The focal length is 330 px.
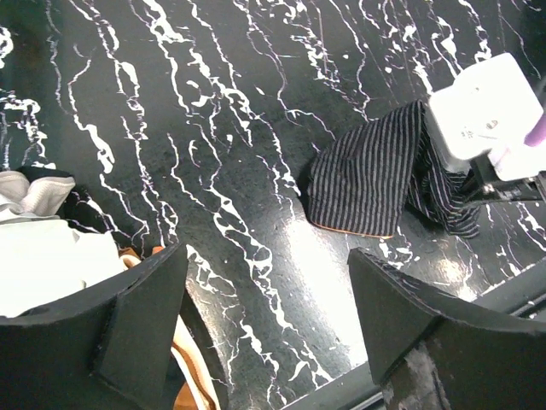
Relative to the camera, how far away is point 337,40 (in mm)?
359

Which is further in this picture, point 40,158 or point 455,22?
point 455,22

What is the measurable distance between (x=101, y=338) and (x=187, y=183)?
10.43 inches

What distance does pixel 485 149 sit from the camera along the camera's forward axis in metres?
0.160

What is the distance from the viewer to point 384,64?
36.1 centimetres

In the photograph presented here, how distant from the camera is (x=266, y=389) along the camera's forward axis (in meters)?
0.310

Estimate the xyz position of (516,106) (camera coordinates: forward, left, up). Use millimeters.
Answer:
(156, -115, 48)

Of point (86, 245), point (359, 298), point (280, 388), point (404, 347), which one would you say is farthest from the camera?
point (280, 388)

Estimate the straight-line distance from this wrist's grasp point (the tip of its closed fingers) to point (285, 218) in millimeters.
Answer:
182

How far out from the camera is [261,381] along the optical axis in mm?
311

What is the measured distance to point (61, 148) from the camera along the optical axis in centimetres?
32.0

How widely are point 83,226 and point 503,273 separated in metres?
0.426

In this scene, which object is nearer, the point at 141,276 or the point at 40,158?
the point at 141,276

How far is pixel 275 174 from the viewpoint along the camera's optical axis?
1.099ft

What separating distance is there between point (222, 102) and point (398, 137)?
6.91 inches

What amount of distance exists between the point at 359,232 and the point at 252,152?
133mm

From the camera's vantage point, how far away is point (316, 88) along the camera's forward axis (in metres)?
0.350

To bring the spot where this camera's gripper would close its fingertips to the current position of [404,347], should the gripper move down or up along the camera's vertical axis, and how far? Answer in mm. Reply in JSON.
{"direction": "down", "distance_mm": 18}

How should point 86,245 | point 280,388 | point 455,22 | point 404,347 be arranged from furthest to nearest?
point 455,22 > point 280,388 > point 86,245 > point 404,347

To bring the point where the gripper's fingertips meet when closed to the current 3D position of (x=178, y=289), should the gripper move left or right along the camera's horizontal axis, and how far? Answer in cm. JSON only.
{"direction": "left", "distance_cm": 3.6}

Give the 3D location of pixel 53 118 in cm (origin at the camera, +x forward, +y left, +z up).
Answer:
(32.2, 21.6, 8.8)

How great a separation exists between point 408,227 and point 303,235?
11.0 centimetres

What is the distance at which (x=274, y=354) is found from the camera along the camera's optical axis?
1.032 ft

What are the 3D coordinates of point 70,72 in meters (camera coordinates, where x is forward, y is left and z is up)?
(0.329, 0.204, 0.136)

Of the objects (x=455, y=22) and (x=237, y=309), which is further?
(x=455, y=22)

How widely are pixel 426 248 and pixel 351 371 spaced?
143 mm

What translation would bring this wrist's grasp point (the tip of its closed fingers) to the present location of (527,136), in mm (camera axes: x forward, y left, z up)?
(3, -119, 52)
